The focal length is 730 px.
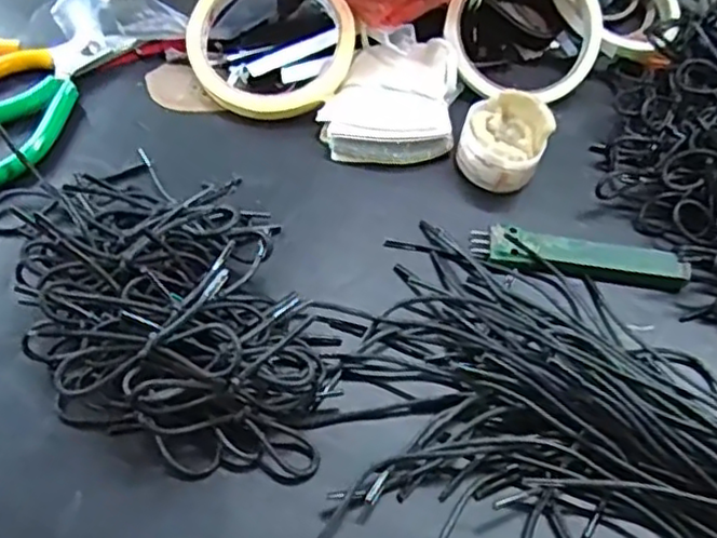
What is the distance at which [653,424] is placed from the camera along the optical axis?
299mm

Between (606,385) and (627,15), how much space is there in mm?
303

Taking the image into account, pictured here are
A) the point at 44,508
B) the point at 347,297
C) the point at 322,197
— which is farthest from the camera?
the point at 322,197

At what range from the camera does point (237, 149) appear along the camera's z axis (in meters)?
0.394

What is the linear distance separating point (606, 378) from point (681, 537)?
2.68 inches

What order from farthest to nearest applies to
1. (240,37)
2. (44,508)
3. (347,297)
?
(240,37) → (347,297) → (44,508)

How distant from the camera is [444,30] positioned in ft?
1.415

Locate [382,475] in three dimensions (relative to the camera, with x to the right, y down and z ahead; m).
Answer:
(0.010, 0.083, 0.293)

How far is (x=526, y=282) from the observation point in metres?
0.361

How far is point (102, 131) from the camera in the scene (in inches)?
15.38

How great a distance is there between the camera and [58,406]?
30.2cm

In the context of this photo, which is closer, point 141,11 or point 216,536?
point 216,536

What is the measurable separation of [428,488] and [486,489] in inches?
0.95

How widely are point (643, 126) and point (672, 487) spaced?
216 millimetres

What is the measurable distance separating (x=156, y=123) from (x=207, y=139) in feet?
0.101

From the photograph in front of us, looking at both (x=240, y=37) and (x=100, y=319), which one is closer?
(x=100, y=319)

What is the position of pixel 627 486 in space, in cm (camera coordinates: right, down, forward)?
(10.9, 8.8, 29.6)

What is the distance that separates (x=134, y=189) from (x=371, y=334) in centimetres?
13.8

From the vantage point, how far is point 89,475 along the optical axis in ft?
0.949

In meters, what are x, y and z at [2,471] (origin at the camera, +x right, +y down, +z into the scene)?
(-0.139, 0.079, 0.285)

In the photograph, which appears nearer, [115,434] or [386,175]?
[115,434]

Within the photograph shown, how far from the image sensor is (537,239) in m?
0.372

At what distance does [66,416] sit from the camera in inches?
11.89
